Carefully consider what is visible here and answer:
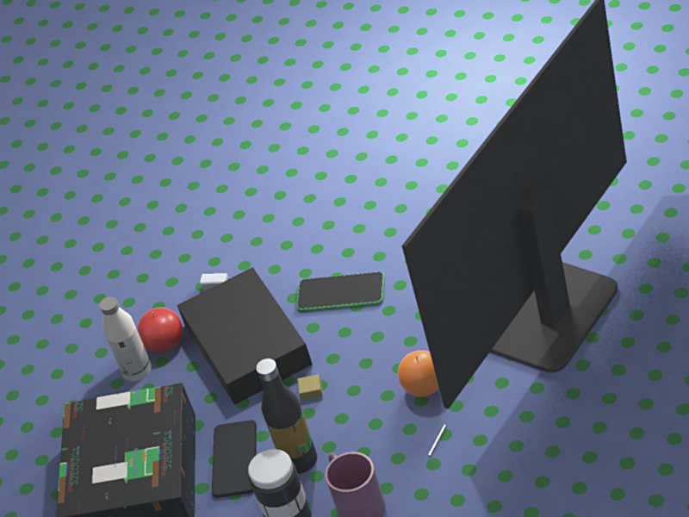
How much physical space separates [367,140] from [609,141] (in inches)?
22.01

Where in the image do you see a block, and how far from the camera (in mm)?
(310,387), 3164 mm

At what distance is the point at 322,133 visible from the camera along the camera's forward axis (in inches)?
142.81

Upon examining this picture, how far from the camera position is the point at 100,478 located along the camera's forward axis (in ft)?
9.946

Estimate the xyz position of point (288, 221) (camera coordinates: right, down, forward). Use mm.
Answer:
(-102, -68, 3480)

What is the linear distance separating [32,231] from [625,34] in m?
1.181

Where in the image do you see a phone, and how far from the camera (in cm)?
(232, 457), 310.8 cm

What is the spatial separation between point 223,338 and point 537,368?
1.747ft

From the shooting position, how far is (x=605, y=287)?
3196mm

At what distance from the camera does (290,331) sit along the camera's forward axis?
10.539 feet

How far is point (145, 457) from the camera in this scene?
3.043 metres

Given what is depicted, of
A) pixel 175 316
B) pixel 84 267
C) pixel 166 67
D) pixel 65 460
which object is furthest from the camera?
pixel 166 67

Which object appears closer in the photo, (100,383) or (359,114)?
(100,383)

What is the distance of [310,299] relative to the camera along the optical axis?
331.9cm

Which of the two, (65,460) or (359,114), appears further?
(359,114)

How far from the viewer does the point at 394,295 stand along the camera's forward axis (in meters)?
3.297

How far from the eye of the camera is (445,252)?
9.285ft

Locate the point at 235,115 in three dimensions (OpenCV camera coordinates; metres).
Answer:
(-0.211, -0.277, 3.716)

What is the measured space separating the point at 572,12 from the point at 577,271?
0.700 meters
